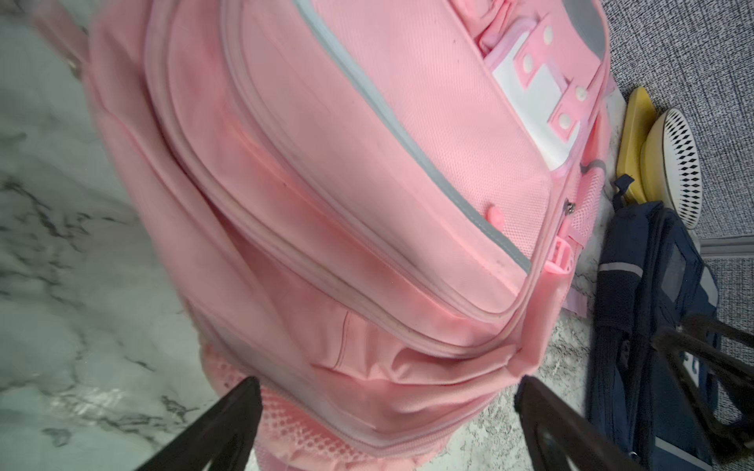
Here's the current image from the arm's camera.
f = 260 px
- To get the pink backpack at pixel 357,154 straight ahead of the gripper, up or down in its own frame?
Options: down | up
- up
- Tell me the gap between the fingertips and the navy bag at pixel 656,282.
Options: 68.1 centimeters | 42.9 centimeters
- 42.9 centimeters
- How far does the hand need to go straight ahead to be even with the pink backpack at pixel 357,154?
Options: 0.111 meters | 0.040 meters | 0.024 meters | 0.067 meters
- 0.067 meters
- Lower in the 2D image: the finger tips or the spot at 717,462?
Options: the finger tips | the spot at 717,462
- the spot at 717,462
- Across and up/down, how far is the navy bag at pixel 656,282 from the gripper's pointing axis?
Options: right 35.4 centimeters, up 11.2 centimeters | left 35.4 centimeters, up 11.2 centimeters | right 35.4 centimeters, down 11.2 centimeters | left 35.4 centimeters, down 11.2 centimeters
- right 35.4 centimeters, down 11.2 centimeters
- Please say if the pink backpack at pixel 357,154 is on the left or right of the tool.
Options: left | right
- left
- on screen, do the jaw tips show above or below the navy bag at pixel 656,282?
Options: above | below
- below
